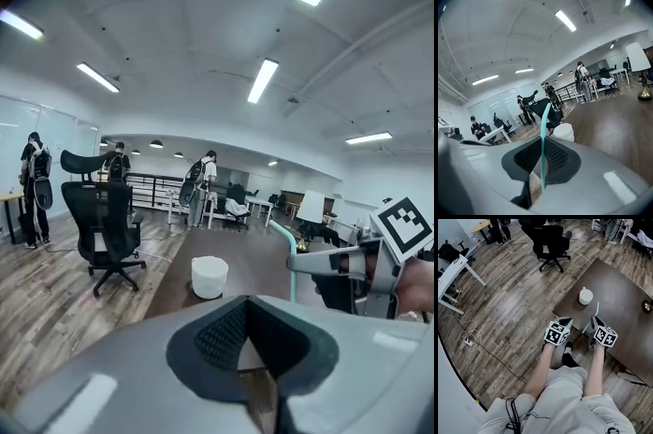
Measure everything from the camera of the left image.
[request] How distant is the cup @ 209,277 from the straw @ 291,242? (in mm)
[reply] Looks like 220 mm.
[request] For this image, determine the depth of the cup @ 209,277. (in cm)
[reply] Close to 33.5 cm.
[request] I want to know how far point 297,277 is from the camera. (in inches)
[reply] 19.2 in.
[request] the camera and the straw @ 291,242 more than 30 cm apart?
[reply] No.
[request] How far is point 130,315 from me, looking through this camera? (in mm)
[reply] Approximately 918 mm.
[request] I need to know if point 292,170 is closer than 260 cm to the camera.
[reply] No.
